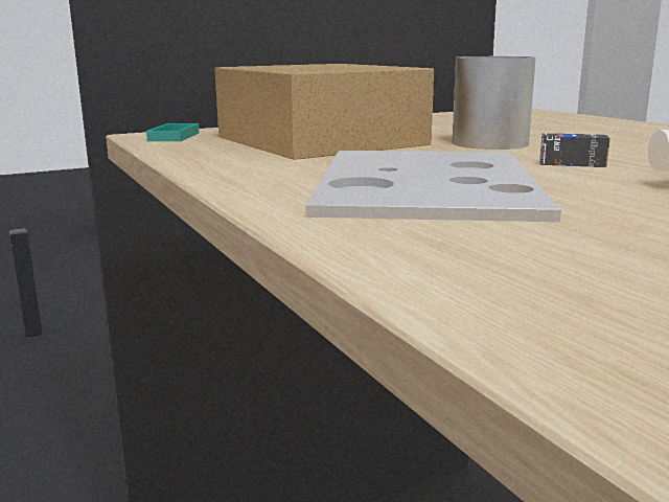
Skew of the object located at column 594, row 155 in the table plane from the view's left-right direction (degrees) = 15°
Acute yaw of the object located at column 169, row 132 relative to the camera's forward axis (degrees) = 6°
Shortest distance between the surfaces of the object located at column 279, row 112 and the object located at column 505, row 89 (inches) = 0.9 in
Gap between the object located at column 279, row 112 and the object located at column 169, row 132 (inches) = 1.3 in
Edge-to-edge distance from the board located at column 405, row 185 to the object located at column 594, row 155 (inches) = 0.9 in
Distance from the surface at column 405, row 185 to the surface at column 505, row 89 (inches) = 9.6 in
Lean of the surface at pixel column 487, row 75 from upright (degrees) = 0°
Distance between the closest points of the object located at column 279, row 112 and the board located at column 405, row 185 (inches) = 0.7 in
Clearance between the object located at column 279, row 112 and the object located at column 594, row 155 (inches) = 5.2 in
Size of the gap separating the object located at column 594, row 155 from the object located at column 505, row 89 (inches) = 2.9 in
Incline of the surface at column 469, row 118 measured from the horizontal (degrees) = 90°
